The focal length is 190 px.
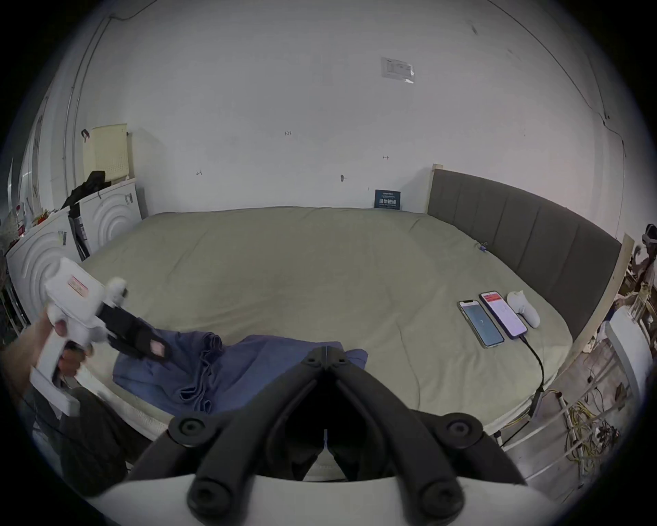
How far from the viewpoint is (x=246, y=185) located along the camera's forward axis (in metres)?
1.115

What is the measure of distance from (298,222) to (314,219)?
7.9 cm

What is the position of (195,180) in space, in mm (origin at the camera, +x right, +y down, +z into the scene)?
(-916, -571, 1061)

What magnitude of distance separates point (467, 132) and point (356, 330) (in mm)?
1531

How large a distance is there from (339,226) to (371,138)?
666mm

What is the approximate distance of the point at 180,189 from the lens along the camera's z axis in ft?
3.531

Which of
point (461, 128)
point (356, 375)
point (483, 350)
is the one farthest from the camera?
point (461, 128)

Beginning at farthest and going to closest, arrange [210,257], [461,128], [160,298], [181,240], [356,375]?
[461,128]
[181,240]
[210,257]
[160,298]
[356,375]

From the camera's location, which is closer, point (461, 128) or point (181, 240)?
point (181, 240)

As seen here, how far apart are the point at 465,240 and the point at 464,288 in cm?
34.2

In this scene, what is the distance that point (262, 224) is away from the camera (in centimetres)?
82.1

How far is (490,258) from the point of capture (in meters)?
0.548

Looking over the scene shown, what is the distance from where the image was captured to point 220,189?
3.650 feet

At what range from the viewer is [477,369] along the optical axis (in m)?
0.248

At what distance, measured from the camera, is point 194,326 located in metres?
0.310

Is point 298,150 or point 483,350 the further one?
point 298,150

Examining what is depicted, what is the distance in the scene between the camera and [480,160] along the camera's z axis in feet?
3.383

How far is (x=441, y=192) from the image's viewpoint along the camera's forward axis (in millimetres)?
951

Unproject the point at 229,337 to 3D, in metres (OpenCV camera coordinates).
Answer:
(-0.179, 0.132, 0.305)

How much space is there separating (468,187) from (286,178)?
3.326 ft

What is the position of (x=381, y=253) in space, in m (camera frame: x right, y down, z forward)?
(0.167, -0.030, 0.598)

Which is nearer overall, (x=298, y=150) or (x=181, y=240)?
(x=181, y=240)

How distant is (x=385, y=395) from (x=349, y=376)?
0.019 meters
